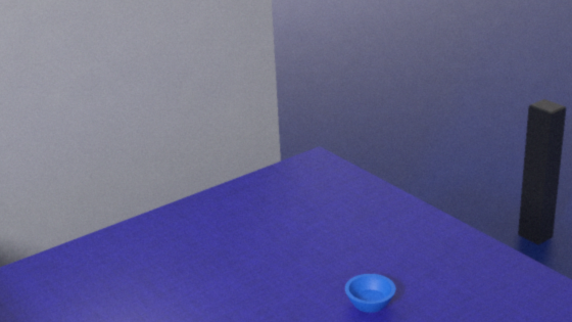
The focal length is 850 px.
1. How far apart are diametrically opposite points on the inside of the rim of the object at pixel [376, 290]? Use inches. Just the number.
2.0
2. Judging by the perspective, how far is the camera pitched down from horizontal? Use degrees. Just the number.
27
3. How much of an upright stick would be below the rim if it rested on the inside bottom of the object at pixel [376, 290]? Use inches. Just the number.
0.6
